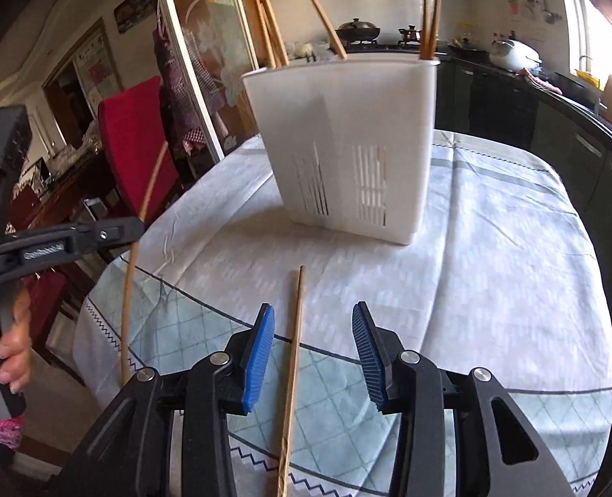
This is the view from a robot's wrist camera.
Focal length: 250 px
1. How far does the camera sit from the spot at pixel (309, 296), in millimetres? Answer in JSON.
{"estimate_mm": 200}
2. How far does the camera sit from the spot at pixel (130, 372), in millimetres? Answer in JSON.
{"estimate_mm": 171}
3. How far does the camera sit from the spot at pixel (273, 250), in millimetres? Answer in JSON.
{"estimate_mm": 243}
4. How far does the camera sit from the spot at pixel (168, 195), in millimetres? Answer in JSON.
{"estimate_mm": 1118}
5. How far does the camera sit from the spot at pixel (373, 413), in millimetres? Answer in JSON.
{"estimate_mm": 128}
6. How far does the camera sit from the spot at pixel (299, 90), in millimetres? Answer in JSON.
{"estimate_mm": 146}
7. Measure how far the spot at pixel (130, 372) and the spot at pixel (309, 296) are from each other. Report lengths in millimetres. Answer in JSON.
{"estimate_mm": 188}
